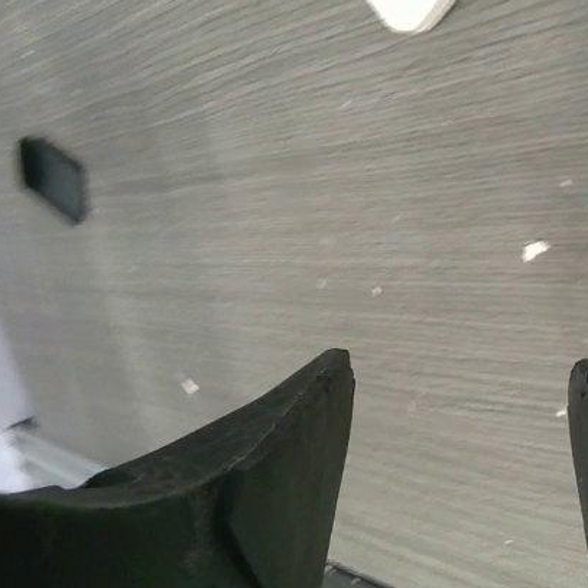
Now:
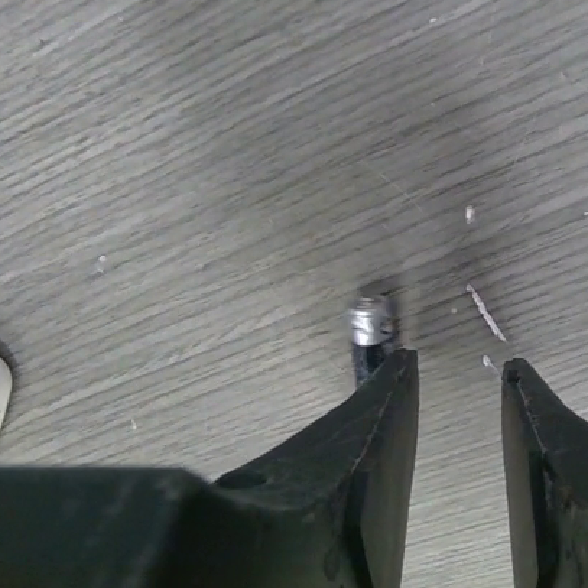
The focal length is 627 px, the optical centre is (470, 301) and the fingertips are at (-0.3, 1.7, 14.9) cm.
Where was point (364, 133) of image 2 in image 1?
out of view
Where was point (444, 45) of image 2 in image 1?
out of view
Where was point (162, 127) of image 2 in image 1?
out of view
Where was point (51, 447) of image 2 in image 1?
[505, 8]
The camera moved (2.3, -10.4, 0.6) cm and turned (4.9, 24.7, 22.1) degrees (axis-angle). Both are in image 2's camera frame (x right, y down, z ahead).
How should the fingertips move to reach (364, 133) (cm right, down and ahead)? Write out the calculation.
Same point in image 1: out of view, so can't triangulate
Estimated depth ≈ 13.8 cm
Right of the camera = (x - centre x) * depth / focal length = (364 - 470) * 13.8 / 627 = -2.3 cm
Down from the camera = (y - centre y) * depth / focal length = (133 - 301) * 13.8 / 627 = -3.7 cm
Offset = (right, down, depth) - fingertips = (-2.3, -3.7, 13.8) - (-0.3, 1.7, 14.9) = (-2.0, -5.4, -1.1) cm
Between the fingers? no
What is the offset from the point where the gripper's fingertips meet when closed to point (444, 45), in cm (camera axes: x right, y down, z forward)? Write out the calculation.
Same point in image 1: out of view, so can't triangulate
Estimated depth ≈ 13.0 cm
Right of the camera = (x - centre x) * depth / focal length = (444 - 470) * 13.0 / 627 = -0.5 cm
Down from the camera = (y - centre y) * depth / focal length = (45 - 301) * 13.0 / 627 = -5.3 cm
Offset = (right, down, depth) - fingertips = (-0.5, -5.3, 13.0) - (-0.3, 1.7, 14.9) = (-0.2, -7.0, -1.9) cm
Between the fingers? no
